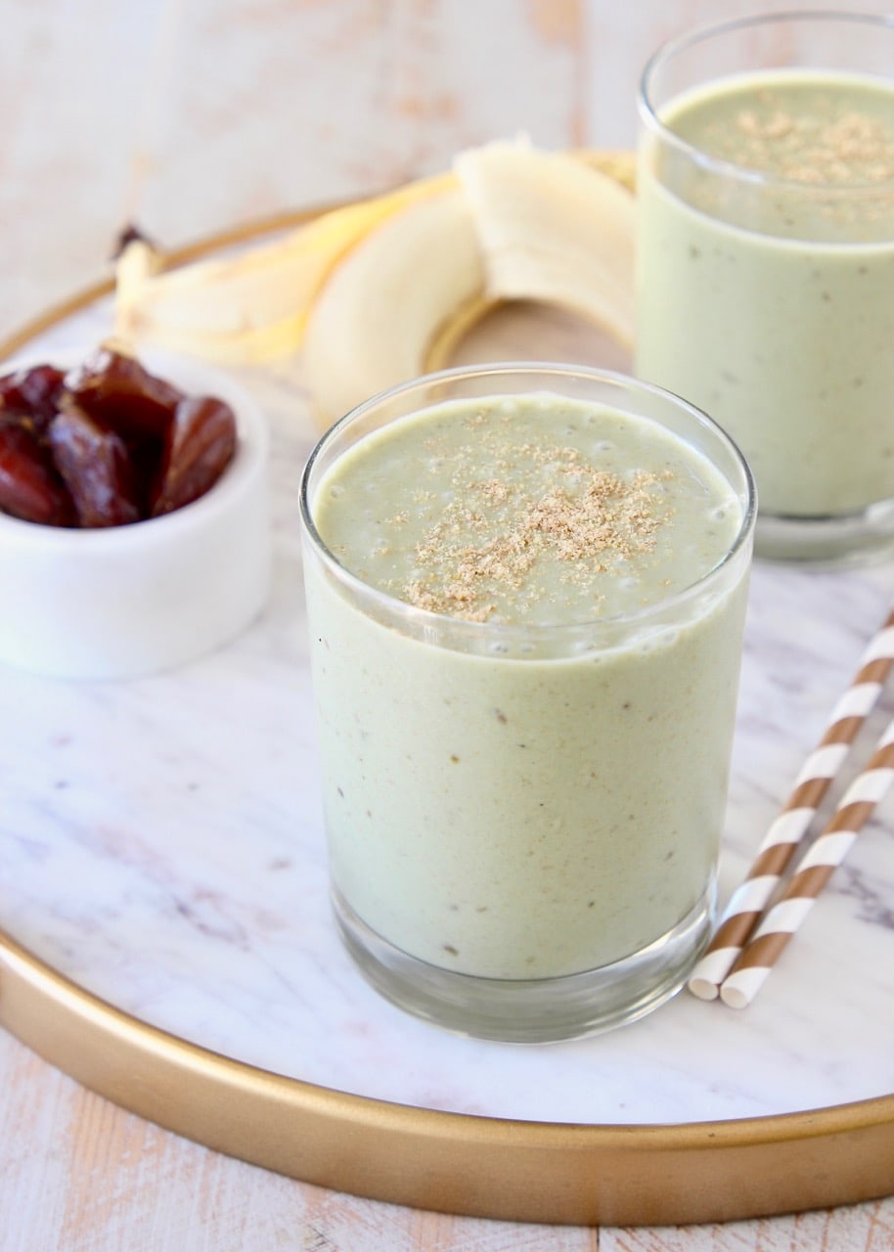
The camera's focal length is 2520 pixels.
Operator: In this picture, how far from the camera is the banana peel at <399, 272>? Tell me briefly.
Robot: Roughly 64 centimetres.
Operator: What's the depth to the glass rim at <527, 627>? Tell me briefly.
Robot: About 40 centimetres.
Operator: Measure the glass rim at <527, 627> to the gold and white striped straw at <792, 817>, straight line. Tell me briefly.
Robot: About 12 centimetres apart.
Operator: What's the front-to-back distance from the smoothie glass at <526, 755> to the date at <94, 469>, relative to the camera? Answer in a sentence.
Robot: The date at <94, 469> is 12 centimetres farther back.
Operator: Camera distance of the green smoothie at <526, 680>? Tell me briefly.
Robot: Looks like 40 centimetres.
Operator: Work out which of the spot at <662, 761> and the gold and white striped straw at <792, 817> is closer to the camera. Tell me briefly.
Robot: Closer: the spot at <662, 761>
